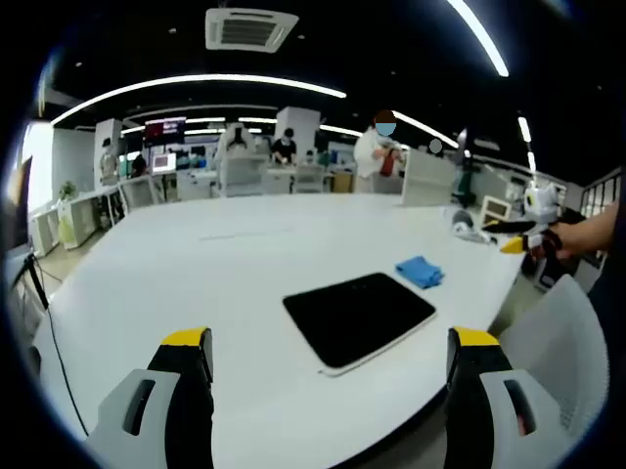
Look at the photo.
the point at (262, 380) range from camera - 0.186 metres
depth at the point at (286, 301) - 0.321 metres
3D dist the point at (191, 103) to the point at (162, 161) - 3.220 metres
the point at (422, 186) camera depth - 1.226 metres
